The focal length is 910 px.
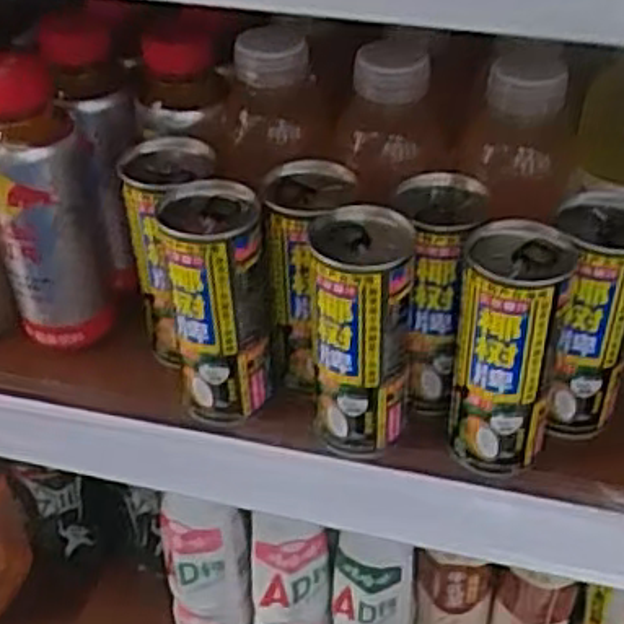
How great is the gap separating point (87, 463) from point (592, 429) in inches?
11.57

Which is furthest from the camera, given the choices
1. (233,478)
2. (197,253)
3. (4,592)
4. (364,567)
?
(4,592)

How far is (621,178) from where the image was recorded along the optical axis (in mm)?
508

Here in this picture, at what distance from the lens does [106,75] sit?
1.782 ft

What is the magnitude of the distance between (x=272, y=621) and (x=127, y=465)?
229 mm

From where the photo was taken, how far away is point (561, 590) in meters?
0.629

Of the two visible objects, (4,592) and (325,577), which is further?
(4,592)

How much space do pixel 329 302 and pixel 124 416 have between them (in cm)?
16.3

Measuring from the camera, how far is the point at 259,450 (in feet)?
1.690

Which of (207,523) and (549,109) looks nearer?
(549,109)

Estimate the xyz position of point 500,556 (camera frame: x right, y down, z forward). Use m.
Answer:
(0.103, 0.134, 0.492)

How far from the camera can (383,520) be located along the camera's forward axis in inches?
19.85

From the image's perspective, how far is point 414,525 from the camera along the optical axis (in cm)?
50.0

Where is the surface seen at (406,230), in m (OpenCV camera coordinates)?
(0.047, -0.041, 0.455)

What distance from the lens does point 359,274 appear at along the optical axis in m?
0.428

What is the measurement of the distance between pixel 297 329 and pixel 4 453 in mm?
202

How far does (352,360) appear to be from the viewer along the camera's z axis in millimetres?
462

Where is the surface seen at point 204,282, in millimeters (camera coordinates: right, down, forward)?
(-54, -15, 465)

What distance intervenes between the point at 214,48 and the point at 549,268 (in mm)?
237

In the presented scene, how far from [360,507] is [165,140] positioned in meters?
0.235

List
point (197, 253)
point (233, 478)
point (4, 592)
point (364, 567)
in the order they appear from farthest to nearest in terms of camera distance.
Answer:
point (4, 592), point (364, 567), point (233, 478), point (197, 253)

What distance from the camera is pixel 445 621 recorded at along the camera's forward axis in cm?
68.1

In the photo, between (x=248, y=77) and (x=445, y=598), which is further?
(x=445, y=598)
